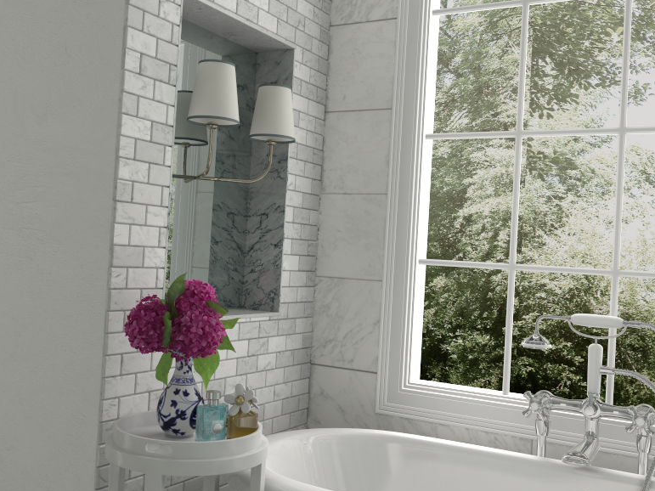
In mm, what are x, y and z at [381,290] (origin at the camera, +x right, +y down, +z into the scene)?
(228, 190, 3154)

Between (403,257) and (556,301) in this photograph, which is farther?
(556,301)

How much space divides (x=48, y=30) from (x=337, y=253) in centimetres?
146

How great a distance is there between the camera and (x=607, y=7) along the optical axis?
766 centimetres

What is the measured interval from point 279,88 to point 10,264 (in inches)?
45.5

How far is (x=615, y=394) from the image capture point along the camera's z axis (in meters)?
7.48

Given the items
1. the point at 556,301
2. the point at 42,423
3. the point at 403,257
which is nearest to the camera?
the point at 42,423

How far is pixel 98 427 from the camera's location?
2.28 metres

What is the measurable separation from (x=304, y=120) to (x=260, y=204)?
41 centimetres

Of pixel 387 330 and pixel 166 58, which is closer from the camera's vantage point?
pixel 166 58

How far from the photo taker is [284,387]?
314cm

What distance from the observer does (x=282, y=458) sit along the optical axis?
102 inches

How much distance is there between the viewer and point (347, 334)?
10.6 ft

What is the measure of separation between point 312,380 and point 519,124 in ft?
4.59

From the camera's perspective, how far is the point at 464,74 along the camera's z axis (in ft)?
27.6

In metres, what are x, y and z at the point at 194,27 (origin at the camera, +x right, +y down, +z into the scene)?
(-0.50, -0.82, 2.83)

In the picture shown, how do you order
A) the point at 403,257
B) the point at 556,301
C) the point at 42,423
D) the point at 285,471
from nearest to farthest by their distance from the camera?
the point at 42,423, the point at 285,471, the point at 403,257, the point at 556,301

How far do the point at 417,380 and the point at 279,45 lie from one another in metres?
1.50

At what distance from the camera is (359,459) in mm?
2770

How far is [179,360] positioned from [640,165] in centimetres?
649

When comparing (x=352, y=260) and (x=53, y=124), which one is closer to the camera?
(x=53, y=124)

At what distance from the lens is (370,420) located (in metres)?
3.16

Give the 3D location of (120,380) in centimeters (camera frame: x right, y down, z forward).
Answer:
(-64, 42, 233)
